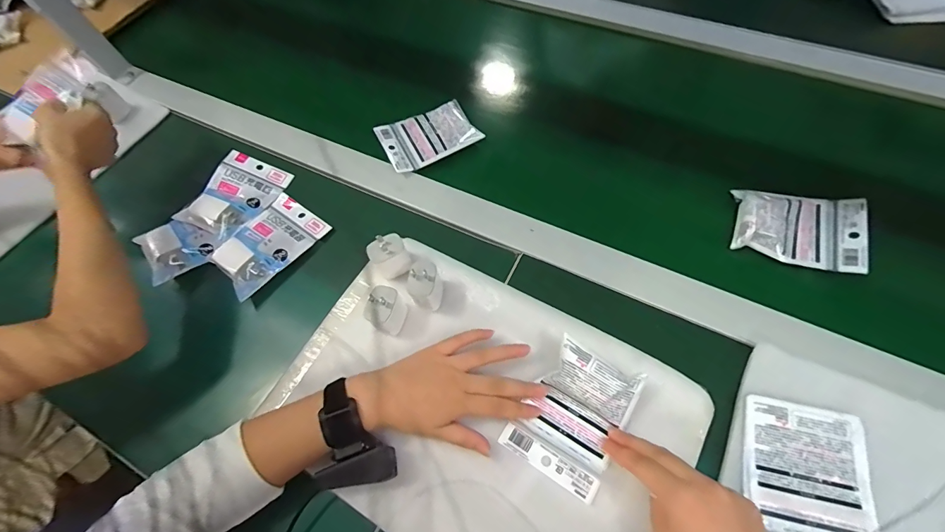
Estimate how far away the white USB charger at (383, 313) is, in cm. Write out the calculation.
Opposite edges: (394, 288), (378, 330)
True size: about 4.9 cm
Apparent size = sqrt((394 - 378)^2 + (330 - 288)^2) = 45 px
Focal length: about 410 px
Distance = focal length * true size / apparent size = 410 * 4.9 / 45 = 44.6 cm
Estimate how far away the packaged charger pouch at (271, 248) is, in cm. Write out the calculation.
Opposite edges: (237, 298), (328, 224)
True size: about 15.1 cm
Apparent size = sqrt((328 - 237)^2 + (298 - 224)^2) = 117 px
Distance = focal length * true size / apparent size = 410 * 15.1 / 117 = 52.9 cm
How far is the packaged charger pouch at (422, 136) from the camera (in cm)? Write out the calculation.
Opposite edges: (385, 153), (465, 116)
True size: about 12.8 cm
Apparent size = sqrt((465 - 385)^2 + (153 - 116)^2) = 88 px
Distance = focal length * true size / apparent size = 410 * 12.8 / 88 = 59.6 cm
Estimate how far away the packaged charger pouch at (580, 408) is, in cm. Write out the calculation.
Opposite edges: (601, 359), (543, 473)
True size: about 12.2 cm
Apparent size = sqrt((601 - 543)^2 + (473 - 359)^2) = 128 px
Distance = focal length * true size / apparent size = 410 * 12.2 / 128 = 39.1 cm
